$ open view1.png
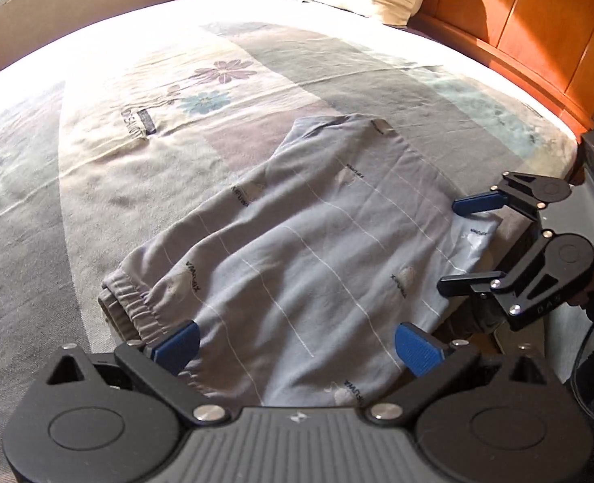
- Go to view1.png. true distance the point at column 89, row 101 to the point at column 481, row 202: 54.6 centimetres
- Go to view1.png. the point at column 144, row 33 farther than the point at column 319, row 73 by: 15.4 centimetres
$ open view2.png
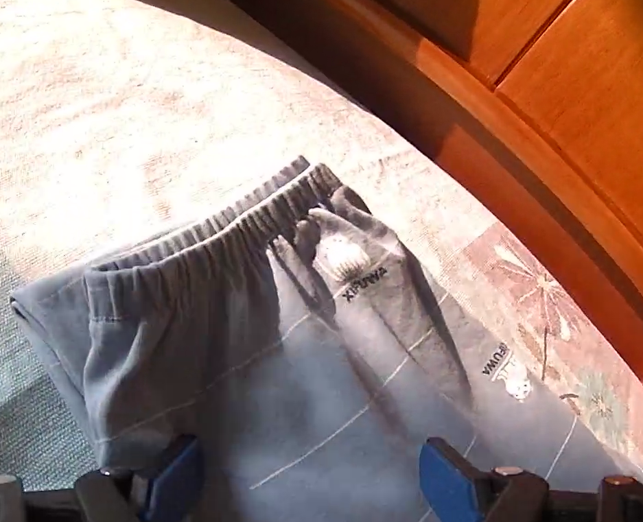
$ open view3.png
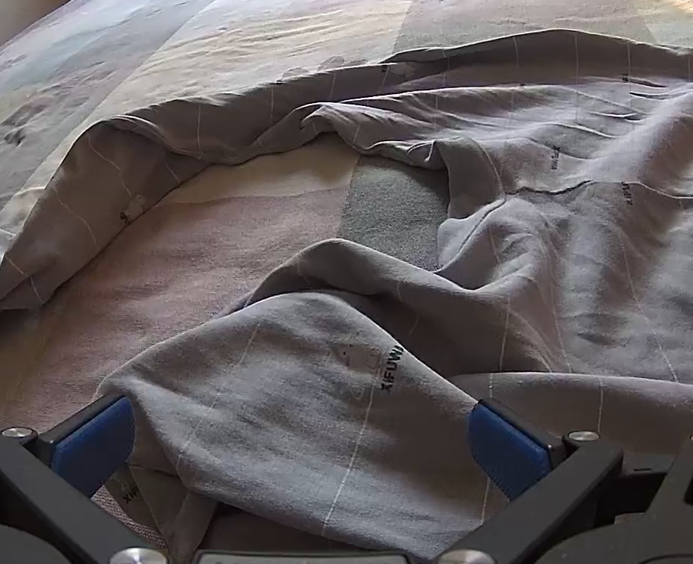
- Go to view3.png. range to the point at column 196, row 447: 18.2 centimetres
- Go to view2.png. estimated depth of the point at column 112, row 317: 13.4 centimetres
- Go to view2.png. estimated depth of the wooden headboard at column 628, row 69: 34.5 centimetres
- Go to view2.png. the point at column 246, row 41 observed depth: 42.0 centimetres
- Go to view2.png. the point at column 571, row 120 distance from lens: 38.3 centimetres
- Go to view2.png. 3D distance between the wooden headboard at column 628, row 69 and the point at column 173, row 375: 40.7 centimetres
